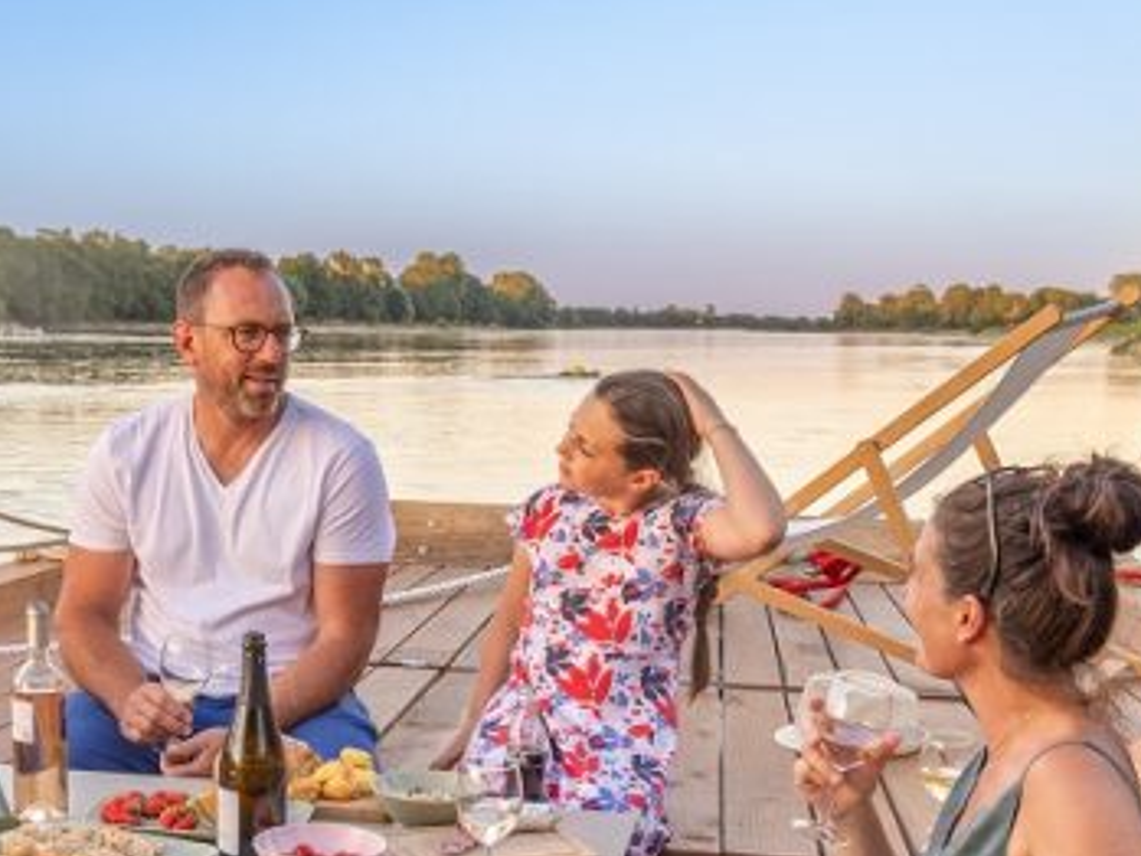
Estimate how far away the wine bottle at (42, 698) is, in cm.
213.7
